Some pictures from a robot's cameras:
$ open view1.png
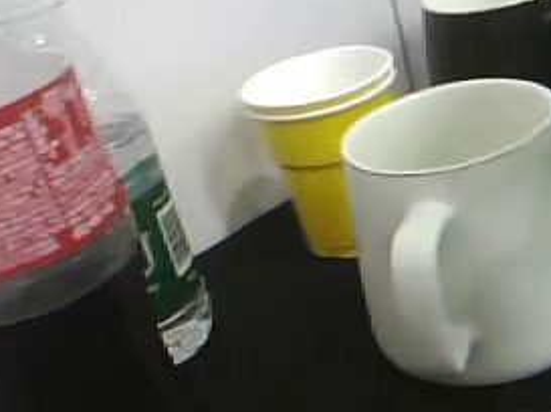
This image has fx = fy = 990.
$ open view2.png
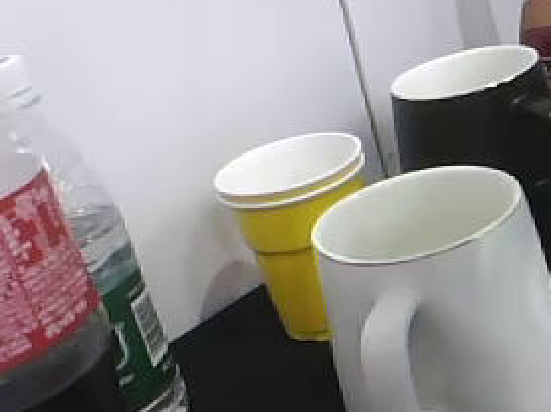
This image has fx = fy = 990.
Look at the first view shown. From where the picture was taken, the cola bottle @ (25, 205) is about 0.266 metres away.
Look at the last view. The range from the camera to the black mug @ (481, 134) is 0.519 metres.
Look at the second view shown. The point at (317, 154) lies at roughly 0.505 metres from the camera.
